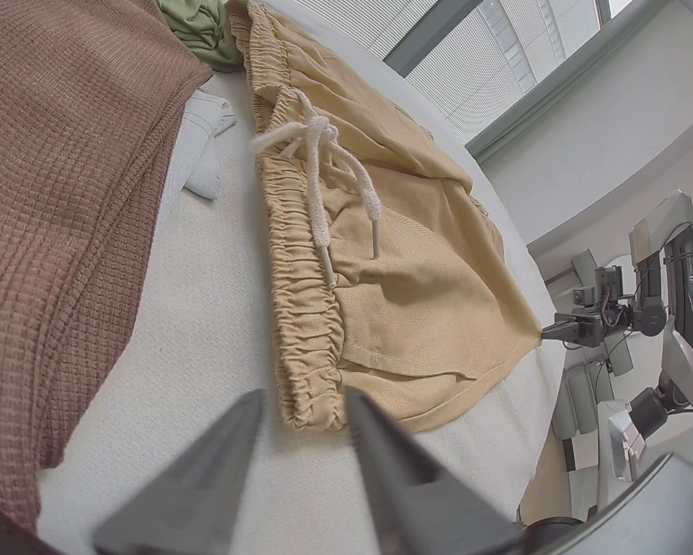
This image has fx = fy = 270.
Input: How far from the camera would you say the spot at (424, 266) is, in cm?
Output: 16.2 centimetres
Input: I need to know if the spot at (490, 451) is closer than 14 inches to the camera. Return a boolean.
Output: true
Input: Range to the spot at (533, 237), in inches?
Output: 68.5 inches
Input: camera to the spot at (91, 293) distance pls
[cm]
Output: 4.9 centimetres
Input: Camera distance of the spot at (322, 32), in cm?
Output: 49.2 centimetres
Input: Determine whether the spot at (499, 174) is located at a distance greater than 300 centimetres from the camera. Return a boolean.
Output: false
